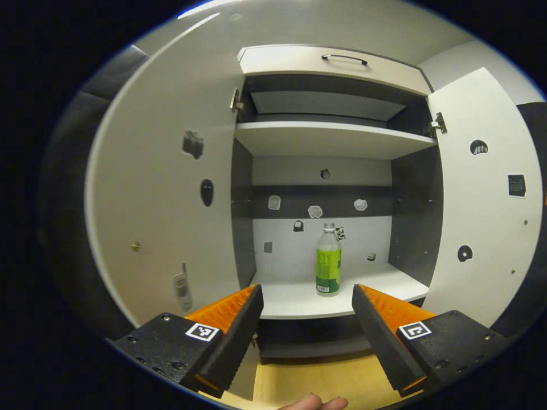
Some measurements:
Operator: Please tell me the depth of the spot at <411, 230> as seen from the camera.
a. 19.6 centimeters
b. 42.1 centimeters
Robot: b
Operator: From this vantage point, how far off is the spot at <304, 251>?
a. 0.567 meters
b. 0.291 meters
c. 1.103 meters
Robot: a
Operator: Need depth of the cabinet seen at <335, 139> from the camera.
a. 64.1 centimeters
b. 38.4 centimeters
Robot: b
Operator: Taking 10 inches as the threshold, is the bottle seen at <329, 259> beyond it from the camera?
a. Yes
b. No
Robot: a
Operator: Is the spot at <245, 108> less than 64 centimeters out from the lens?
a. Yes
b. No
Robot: a
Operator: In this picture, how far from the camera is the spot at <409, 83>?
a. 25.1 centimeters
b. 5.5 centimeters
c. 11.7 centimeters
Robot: a
